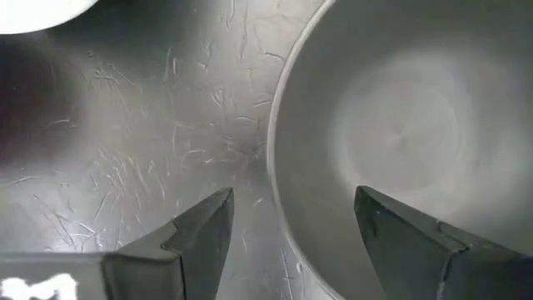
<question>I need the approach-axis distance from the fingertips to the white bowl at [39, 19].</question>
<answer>Roughly 3.2 centimetres.</answer>
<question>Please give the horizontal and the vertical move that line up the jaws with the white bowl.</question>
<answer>Go 10.9 centimetres left and 6.9 centimetres up.</answer>
